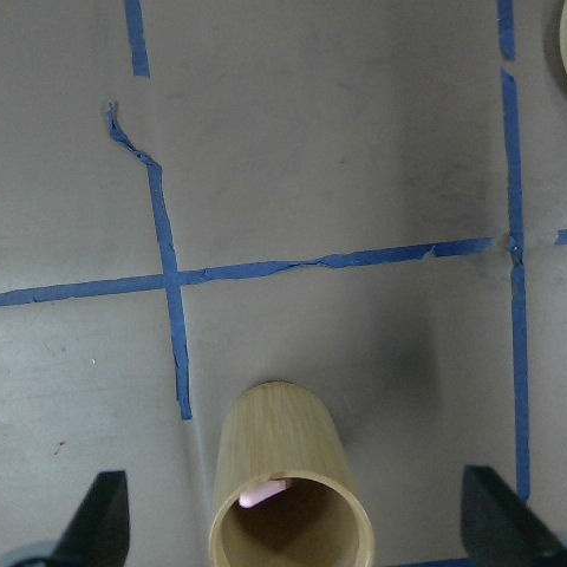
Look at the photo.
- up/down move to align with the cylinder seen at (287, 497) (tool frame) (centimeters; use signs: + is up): -10.5
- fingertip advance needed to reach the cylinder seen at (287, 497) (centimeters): 19.9
